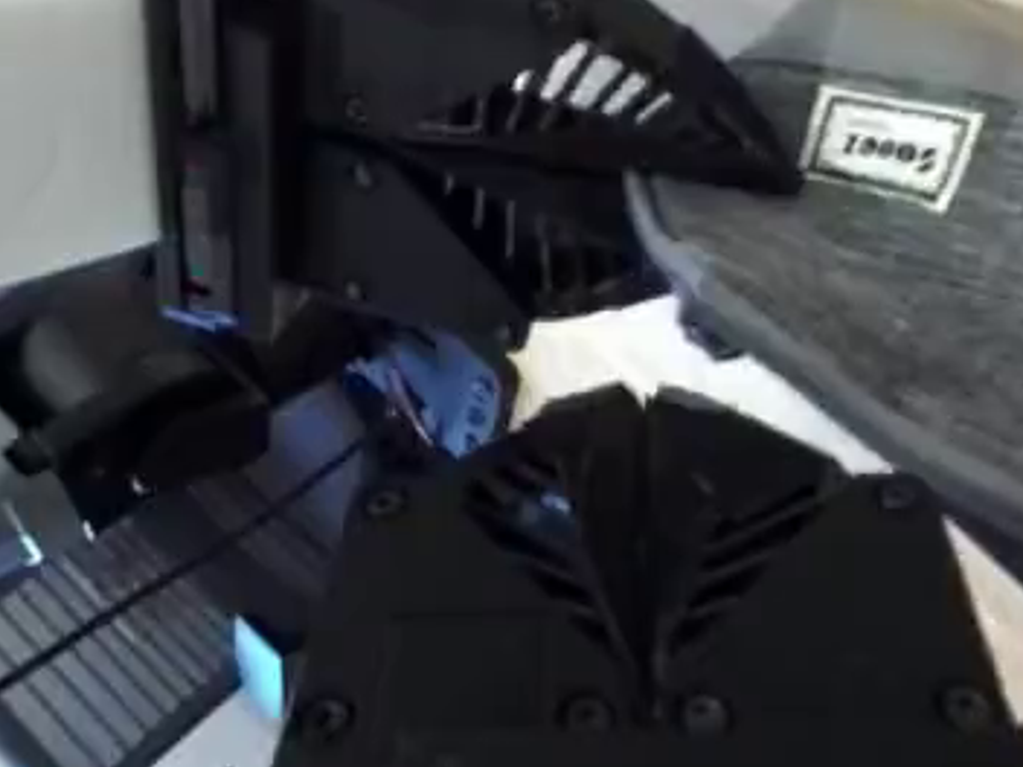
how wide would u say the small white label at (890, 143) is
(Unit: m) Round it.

~0.02 m.

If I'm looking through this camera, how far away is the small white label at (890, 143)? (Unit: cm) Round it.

~22 cm.

